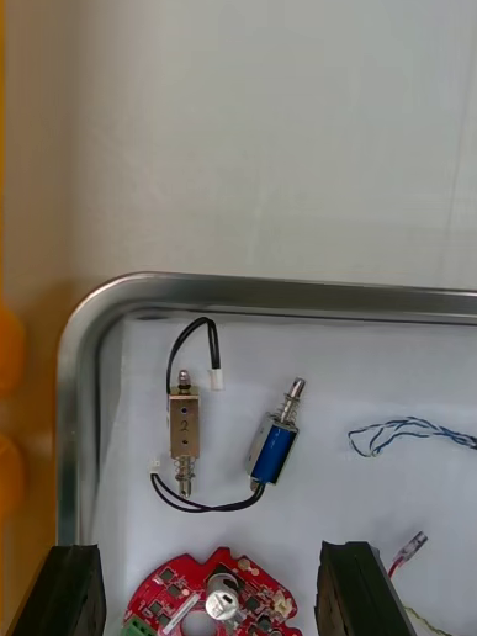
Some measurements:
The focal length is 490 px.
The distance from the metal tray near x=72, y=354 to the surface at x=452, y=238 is 18.8 cm.
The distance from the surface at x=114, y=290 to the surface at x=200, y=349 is 5.4 cm.
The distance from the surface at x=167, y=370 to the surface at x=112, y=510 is 7.6 cm.
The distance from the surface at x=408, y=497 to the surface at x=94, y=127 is 23.8 cm.
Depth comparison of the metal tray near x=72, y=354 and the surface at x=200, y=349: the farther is the surface at x=200, y=349.
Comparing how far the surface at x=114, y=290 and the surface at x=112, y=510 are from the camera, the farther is the surface at x=112, y=510.
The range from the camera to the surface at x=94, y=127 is 21.0 cm.
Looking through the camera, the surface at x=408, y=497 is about 25.5 cm away.
